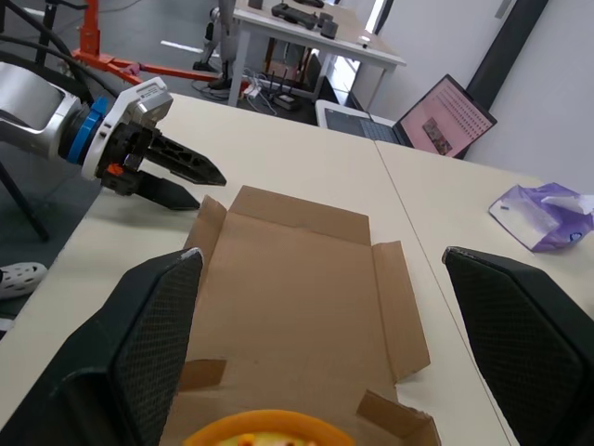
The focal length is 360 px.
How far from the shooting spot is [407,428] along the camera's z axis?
262 millimetres

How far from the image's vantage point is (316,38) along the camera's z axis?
1387 mm

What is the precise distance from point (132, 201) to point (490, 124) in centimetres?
83.1

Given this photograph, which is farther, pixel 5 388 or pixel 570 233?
pixel 570 233

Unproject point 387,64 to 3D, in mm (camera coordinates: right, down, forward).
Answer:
(360, -648, 1465)

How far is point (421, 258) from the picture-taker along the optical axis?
454mm

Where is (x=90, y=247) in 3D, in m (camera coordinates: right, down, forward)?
(-0.192, 0.022, 0.332)

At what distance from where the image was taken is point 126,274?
3.00 inches

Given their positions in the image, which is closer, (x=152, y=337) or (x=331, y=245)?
(x=152, y=337)

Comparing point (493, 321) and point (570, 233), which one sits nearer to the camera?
point (493, 321)

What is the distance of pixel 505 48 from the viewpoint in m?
1.126

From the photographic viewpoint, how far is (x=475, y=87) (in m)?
1.212

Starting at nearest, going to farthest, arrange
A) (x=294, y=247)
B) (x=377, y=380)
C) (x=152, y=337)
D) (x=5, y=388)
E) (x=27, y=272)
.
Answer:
(x=152, y=337), (x=5, y=388), (x=377, y=380), (x=294, y=247), (x=27, y=272)

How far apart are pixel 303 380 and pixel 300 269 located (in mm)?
123

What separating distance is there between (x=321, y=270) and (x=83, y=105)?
0.286 meters

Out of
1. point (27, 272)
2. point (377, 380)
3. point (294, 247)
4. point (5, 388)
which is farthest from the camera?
point (27, 272)

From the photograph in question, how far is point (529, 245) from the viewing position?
0.536 metres

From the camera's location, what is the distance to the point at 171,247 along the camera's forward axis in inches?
14.21

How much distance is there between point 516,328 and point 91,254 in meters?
0.345

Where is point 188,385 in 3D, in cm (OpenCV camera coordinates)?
(-7.8, 11.4, 25.6)

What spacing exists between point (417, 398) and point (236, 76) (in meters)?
1.471

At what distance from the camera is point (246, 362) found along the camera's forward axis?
284 millimetres

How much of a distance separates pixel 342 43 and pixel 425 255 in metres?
1.212
